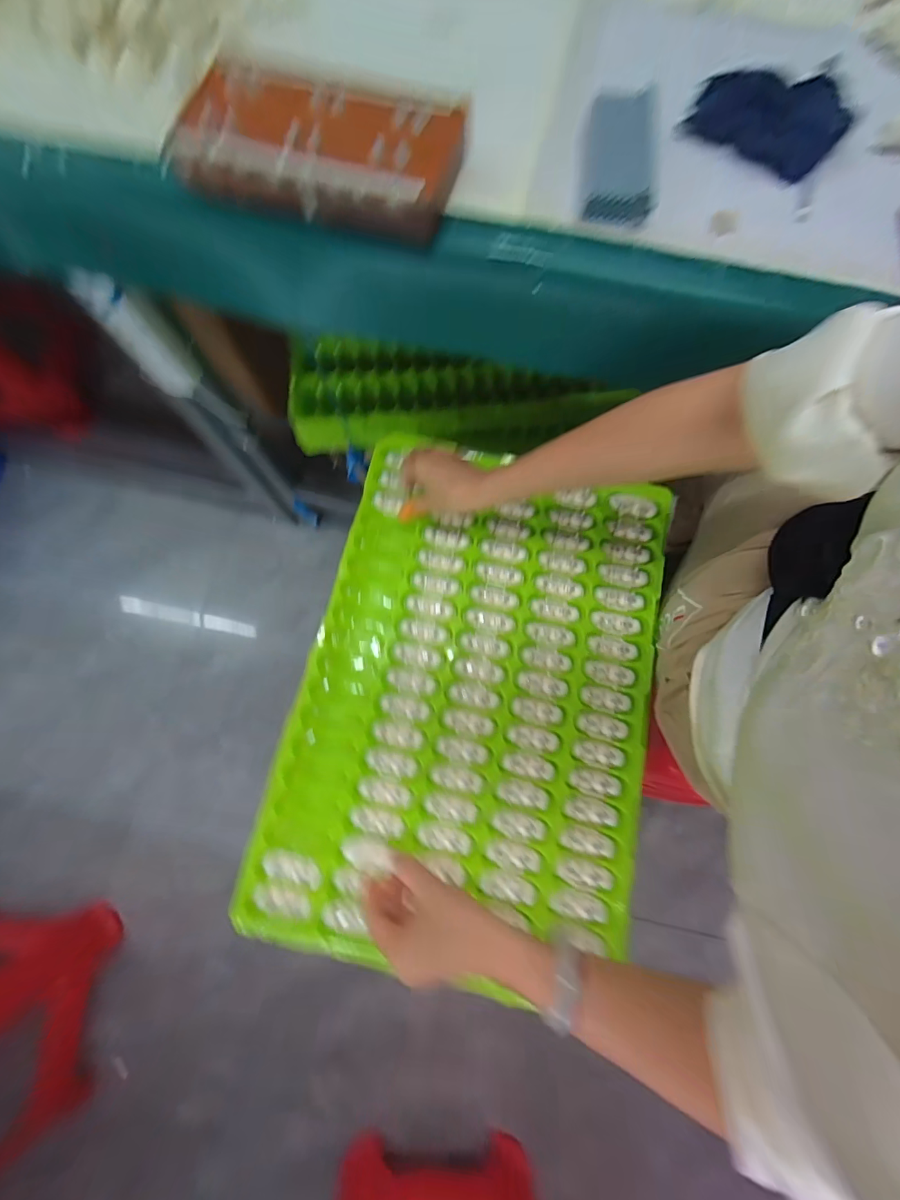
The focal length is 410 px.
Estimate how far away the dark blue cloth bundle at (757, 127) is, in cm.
34.9
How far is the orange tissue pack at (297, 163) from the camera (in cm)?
32.3
